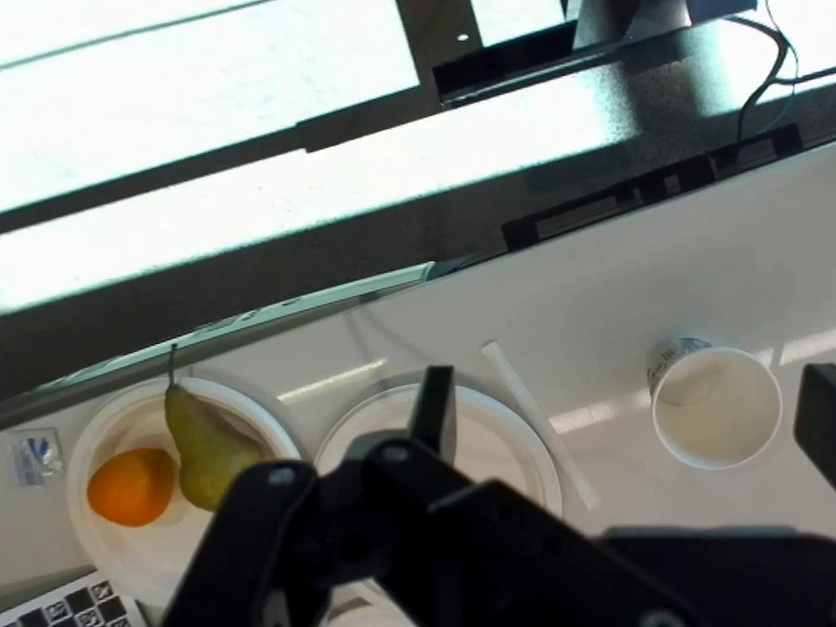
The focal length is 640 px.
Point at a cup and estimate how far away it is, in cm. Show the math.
Pixel: (716, 408)
Edge pixels: (696, 466), (726, 346)
Span in the image = sqrt((726 - 696)^2 + (466 - 346)^2) = 124 px
Real span ≈ 9.3 cm
Depth = focal length * real span / span in the image = 640 * 9.3 / 124 = 48.0 cm
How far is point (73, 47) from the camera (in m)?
1.43
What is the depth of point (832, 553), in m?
0.09
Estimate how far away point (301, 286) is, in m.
1.49
